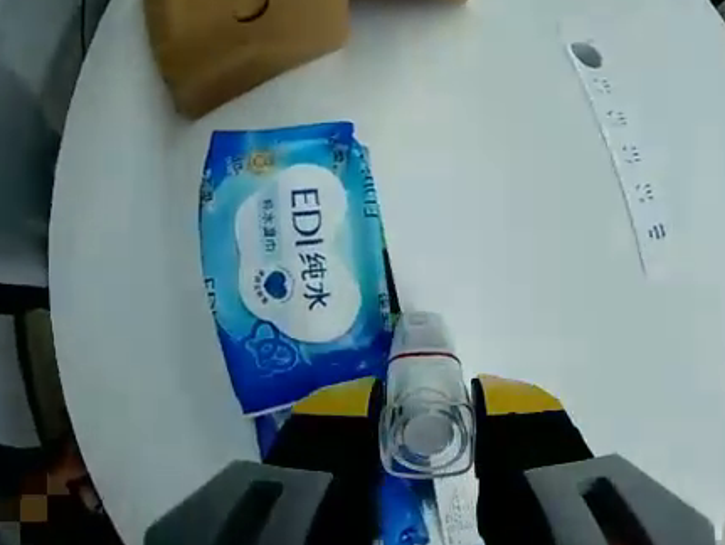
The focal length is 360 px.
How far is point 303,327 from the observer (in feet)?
0.681

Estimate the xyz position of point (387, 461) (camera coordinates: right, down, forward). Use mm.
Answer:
(5, 54, 91)

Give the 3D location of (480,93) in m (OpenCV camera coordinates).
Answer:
(0.099, -0.156, 0.268)

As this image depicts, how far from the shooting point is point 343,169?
0.721 feet

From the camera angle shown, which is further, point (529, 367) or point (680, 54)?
point (680, 54)

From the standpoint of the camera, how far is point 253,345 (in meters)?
0.203

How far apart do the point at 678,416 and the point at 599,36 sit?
0.447 meters

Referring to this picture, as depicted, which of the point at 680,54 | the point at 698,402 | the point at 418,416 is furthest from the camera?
the point at 680,54

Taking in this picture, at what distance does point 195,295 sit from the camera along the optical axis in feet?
0.817

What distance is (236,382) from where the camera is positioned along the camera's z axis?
0.652ft

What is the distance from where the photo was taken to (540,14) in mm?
281

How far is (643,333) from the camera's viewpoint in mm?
243

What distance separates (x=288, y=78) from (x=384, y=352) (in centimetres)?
23.4

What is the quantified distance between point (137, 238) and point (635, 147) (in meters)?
0.472

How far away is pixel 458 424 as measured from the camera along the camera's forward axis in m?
0.089

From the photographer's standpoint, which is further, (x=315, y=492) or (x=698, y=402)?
(x=698, y=402)

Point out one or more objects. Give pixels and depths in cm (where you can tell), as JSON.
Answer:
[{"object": "small clear bottle", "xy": [426, 407]}, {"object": "blue wipes pack", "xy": [291, 264], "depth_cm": 21.0}]

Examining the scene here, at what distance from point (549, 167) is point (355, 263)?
18.6 centimetres
